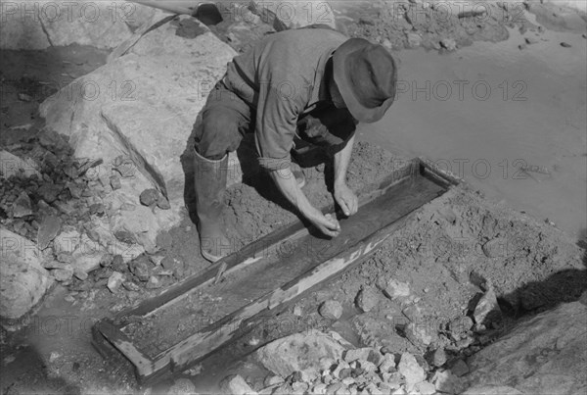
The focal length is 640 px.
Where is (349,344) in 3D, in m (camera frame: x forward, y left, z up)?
(3.79, -0.33, -0.86)

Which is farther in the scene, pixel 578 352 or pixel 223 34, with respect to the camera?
pixel 223 34

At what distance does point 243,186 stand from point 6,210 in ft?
5.07

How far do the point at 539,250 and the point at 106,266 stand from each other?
284 cm

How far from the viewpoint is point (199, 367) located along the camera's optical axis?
3.70 meters

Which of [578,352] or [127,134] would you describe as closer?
[578,352]

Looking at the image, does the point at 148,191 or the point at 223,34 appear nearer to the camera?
the point at 148,191

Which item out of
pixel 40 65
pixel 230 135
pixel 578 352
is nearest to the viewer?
pixel 578 352

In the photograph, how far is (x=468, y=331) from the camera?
3.90 m

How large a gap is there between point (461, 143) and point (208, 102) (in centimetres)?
253

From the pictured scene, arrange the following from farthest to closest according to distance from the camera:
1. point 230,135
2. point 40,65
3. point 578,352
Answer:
point 40,65, point 230,135, point 578,352

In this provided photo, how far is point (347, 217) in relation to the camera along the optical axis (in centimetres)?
462

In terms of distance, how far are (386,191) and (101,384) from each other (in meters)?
2.44

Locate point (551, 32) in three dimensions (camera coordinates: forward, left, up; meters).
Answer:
(7.16, -2.87, 1.83)

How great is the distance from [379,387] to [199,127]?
73.4 inches

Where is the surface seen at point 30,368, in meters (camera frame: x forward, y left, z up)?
(3.61, 1.47, -0.96)

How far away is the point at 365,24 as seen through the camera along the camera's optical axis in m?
6.84

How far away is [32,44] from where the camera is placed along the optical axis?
5.86m

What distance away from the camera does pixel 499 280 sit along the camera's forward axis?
4.19 metres

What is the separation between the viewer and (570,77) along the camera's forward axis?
256 inches

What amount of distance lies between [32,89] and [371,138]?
2.91 m

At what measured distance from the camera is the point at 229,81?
401 cm

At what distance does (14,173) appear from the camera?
13.9 ft
